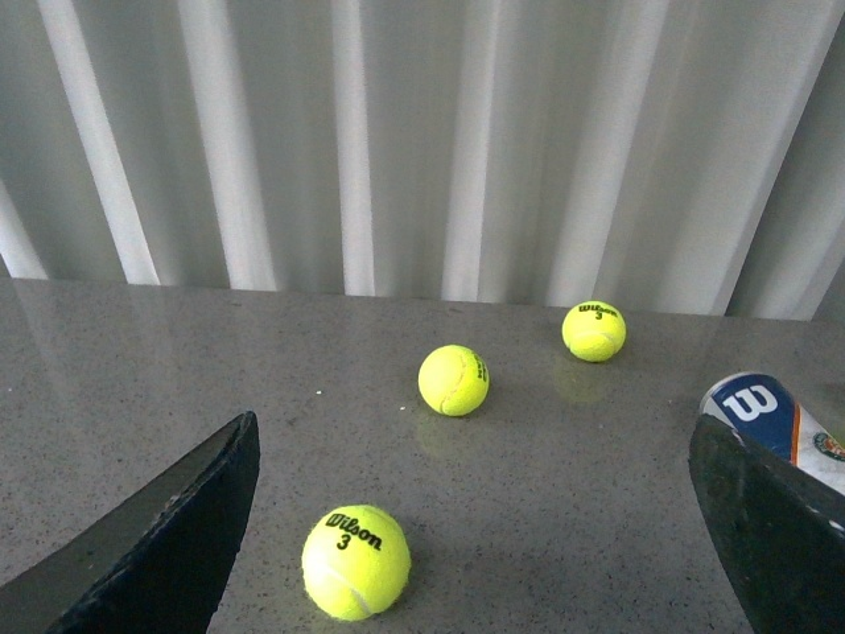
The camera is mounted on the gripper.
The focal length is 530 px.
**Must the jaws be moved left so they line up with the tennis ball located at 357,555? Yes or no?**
Yes

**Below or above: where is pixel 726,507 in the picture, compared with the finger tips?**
Below

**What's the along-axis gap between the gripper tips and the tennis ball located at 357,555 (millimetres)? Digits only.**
124

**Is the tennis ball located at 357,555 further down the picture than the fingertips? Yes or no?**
Yes

